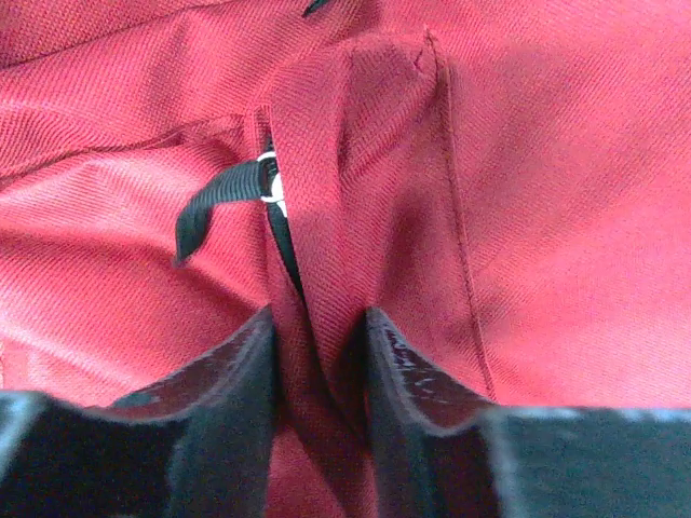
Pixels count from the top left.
distance from camera to the spot at (306, 318)?
Answer:
Close to 12.9 centimetres.
Need the closer of the spot at (622, 272) and the spot at (25, 186) to the camera.
Answer:
the spot at (25, 186)
Does the spot at (499, 335) lie beyond 7 centimetres of the camera?
Answer:
Yes.
If I'm looking through this camera, how far away is the spot at (5, 240)?
Answer:
It's about 13.0 centimetres away.
